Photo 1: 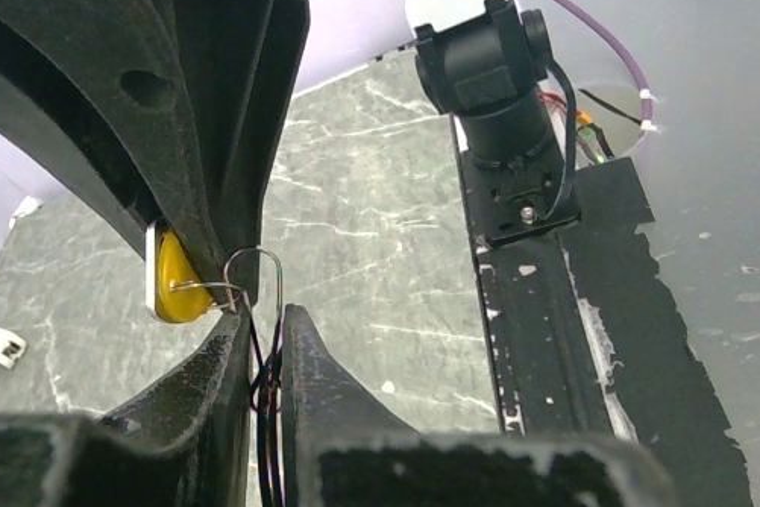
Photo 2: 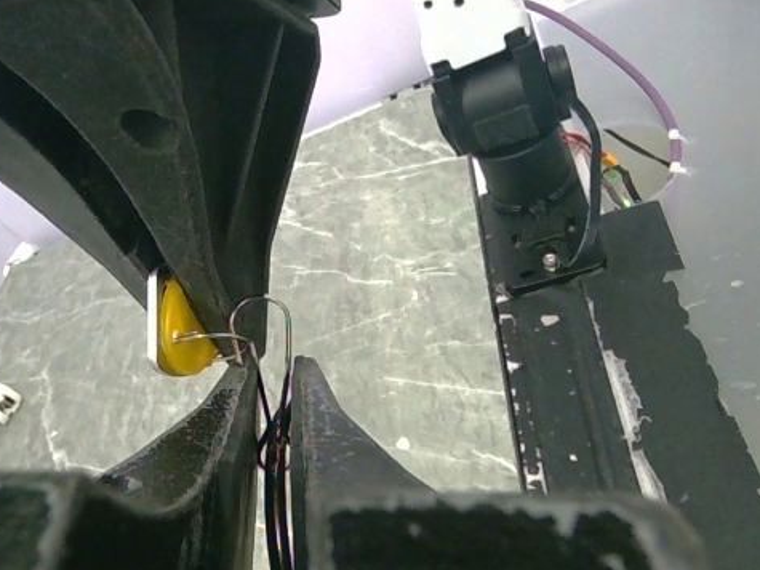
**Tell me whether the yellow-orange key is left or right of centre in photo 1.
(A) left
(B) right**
A

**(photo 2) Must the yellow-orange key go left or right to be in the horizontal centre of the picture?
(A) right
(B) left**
A

